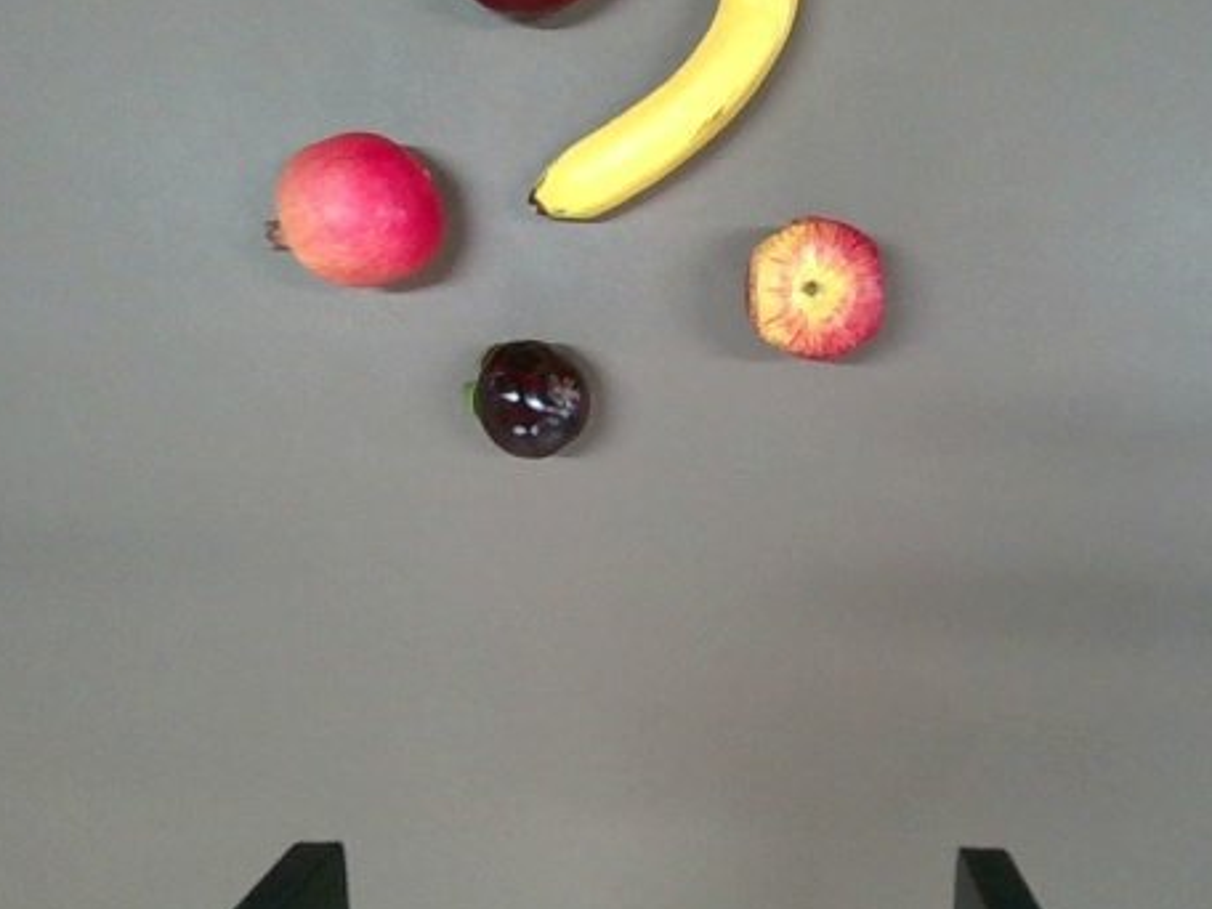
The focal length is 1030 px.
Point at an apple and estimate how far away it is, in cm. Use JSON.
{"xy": [817, 272], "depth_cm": 49.2}
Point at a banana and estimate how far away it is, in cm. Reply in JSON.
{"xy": [639, 147], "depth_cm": 50.8}
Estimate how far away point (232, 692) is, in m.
0.619
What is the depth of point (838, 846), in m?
0.621
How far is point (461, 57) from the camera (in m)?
0.539
